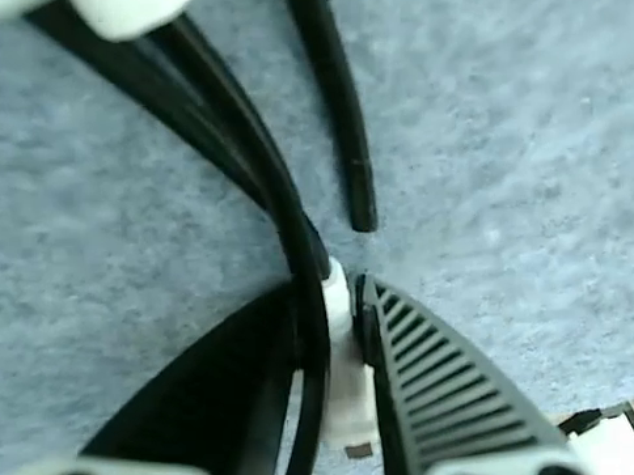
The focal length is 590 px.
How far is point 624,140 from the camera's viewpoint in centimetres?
10.5

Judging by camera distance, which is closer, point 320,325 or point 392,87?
point 392,87

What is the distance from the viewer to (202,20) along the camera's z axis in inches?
2.92

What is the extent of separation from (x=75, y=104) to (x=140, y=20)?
0.02m

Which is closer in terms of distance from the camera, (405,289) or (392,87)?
(392,87)

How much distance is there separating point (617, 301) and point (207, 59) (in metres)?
0.13

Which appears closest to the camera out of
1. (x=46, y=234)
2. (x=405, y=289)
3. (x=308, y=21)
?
(x=308, y=21)

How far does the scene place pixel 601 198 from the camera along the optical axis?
0.386ft

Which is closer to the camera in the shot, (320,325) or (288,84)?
(288,84)

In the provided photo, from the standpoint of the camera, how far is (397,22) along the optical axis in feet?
0.26

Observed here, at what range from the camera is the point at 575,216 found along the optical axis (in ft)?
0.40

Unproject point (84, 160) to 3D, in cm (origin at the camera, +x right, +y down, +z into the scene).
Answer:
(-3.4, -1.1, 8.8)

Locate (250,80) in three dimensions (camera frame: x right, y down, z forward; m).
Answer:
(-0.009, -0.022, 0.082)

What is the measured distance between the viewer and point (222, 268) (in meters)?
0.11

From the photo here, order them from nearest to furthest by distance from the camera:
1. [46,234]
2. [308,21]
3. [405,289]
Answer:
[308,21]
[46,234]
[405,289]

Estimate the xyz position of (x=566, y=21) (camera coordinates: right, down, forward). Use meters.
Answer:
(0.036, -0.031, 0.082)

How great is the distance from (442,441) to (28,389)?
94 mm

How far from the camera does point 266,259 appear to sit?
0.374 feet

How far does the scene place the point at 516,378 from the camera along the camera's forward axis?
18.4 cm

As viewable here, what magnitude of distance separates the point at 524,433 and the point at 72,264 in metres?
0.08

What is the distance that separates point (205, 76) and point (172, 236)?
0.04 metres

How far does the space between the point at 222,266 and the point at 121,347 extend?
0.03 meters

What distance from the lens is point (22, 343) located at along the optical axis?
120mm
